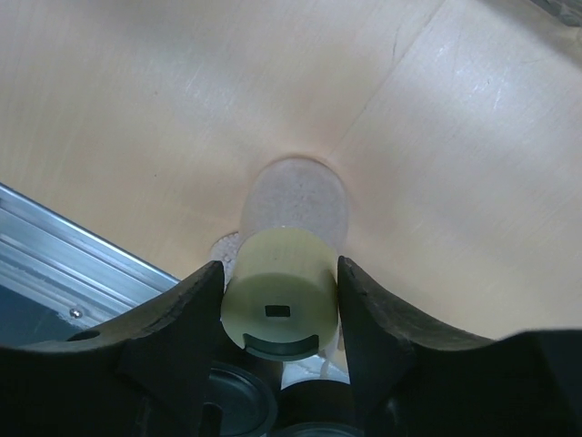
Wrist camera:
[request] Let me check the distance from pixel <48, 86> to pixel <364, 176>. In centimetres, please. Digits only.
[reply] 19.4
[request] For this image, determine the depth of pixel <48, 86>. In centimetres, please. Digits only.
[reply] 20.8
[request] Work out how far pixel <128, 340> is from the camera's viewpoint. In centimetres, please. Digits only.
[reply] 6.7
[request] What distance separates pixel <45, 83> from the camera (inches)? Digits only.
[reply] 8.2
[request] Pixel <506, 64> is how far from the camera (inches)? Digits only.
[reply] 7.3
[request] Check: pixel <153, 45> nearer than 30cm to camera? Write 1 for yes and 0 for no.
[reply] 1
